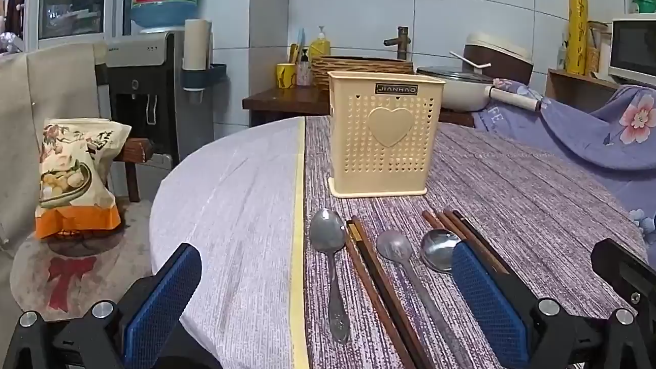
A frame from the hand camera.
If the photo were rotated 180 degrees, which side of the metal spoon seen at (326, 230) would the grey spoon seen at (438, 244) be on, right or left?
Left.

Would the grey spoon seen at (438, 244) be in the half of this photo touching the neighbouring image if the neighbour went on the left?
No.

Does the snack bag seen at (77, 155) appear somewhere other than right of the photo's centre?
Yes.

